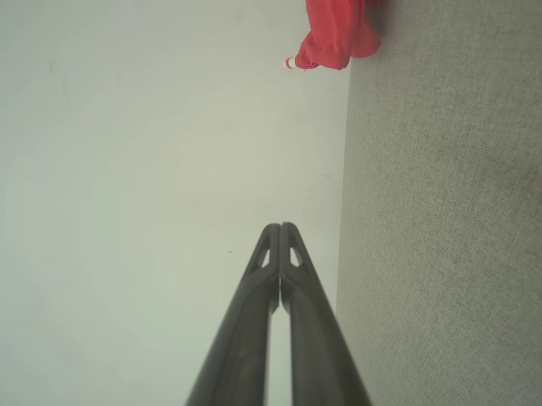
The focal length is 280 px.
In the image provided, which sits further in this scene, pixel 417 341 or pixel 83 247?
pixel 83 247

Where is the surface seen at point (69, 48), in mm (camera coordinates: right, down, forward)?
(-349, -268, 506)

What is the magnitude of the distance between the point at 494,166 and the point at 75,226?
0.727 metres

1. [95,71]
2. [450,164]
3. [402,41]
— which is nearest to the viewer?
[450,164]

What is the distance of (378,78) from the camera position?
0.285m

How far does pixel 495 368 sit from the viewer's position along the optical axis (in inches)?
5.47

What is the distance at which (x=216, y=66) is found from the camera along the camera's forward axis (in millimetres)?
552

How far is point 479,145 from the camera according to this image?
151 mm

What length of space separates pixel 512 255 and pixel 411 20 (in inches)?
7.57

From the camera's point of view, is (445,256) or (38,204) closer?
(445,256)

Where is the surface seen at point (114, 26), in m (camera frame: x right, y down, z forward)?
(-0.272, -0.307, 0.508)

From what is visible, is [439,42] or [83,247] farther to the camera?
[83,247]

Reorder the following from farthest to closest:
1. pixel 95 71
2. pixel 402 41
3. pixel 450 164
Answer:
pixel 95 71 > pixel 402 41 > pixel 450 164

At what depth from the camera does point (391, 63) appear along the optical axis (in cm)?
25.3

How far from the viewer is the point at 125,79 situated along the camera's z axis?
53.6cm

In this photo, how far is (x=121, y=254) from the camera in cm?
64.1

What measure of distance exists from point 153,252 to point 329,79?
536mm

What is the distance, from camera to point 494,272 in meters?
0.141

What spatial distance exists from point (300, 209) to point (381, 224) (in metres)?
0.366

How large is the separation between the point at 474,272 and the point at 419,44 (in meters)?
0.169

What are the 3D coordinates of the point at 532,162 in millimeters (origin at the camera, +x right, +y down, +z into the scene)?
(123, -20, 120)

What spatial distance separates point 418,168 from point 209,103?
0.462 metres

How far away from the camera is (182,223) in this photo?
627mm
